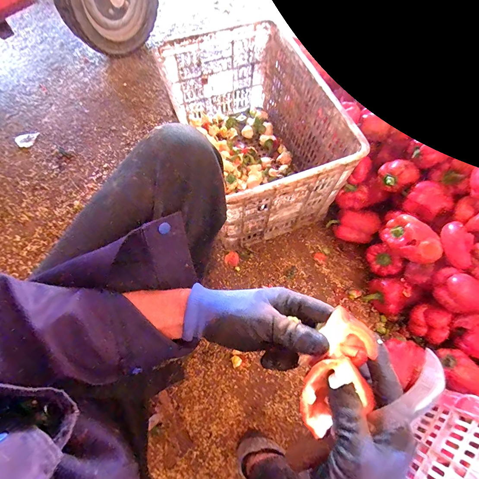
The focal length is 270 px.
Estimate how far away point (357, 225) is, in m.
0.76
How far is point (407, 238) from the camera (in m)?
0.60
